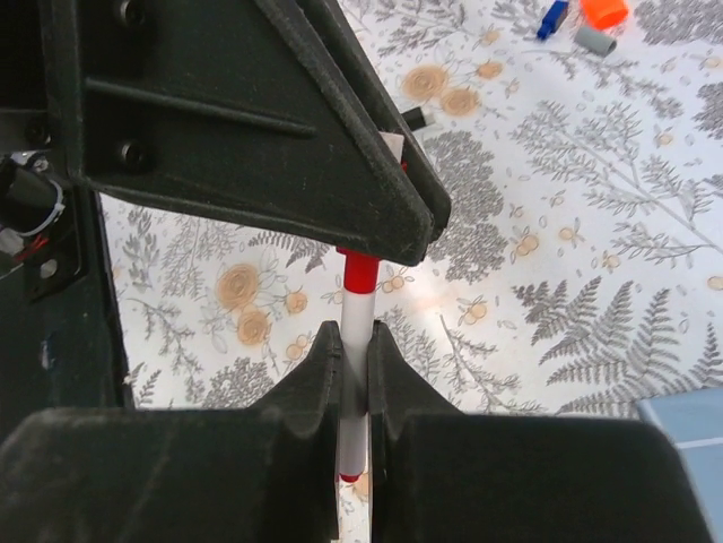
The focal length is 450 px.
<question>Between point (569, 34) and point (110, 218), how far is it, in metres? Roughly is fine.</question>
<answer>Just about 0.45 m.</answer>
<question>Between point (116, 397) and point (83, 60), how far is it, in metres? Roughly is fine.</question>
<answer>Just about 0.34 m.</answer>
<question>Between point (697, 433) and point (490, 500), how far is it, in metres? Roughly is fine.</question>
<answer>Just about 0.27 m.</answer>
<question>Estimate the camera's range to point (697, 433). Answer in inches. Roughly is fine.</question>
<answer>Roughly 9 in from the viewpoint.</answer>
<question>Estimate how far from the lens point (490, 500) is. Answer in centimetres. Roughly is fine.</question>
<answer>Somewhere near 3 cm.</answer>
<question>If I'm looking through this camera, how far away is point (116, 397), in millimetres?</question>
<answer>I'd estimate 361 mm.</answer>
